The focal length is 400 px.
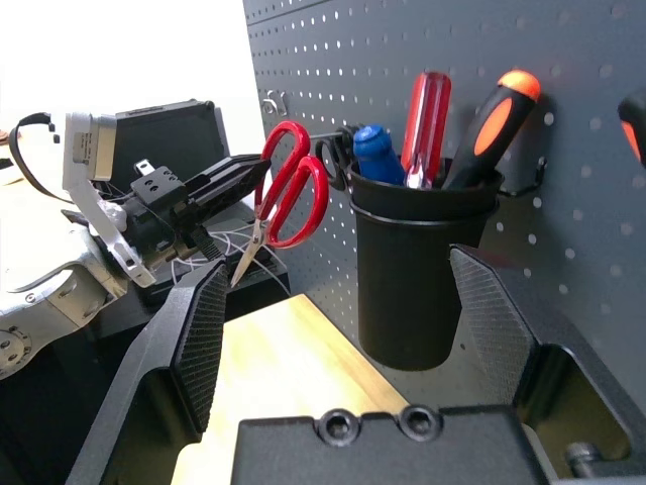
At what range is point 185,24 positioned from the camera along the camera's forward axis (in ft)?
3.875

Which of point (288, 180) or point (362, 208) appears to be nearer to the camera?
point (362, 208)

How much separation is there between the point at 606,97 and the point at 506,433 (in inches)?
7.27

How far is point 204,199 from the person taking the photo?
0.968 ft

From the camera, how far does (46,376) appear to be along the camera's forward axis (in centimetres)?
64.3

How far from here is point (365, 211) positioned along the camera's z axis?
0.196m

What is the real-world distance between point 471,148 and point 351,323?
13.56 inches

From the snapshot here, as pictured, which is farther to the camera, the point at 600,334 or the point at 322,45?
the point at 322,45

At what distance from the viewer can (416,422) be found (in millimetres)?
64

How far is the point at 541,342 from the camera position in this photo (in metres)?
0.078

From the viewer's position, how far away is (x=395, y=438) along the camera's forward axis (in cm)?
6.0

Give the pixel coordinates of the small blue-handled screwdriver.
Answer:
(379, 152)

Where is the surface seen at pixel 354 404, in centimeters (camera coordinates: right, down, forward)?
(4.1, 18.0, 44.0)

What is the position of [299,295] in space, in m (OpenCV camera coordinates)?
(-0.030, 0.085, 0.638)

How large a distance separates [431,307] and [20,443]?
832 millimetres

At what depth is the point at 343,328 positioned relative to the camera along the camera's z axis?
0.539 meters

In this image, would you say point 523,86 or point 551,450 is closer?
point 551,450

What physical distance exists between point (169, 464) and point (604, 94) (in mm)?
222
